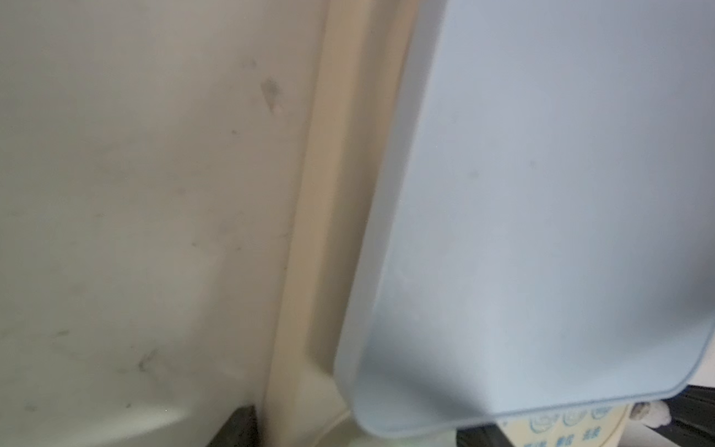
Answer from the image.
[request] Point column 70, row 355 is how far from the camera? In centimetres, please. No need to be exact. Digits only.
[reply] 8
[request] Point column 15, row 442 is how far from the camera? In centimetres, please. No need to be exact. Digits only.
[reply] 8
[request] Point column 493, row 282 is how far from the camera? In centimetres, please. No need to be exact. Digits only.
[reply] 7
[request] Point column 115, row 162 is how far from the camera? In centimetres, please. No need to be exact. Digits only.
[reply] 7
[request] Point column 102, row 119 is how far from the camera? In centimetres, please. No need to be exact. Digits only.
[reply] 7
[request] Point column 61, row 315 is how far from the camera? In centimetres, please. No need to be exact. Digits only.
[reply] 7
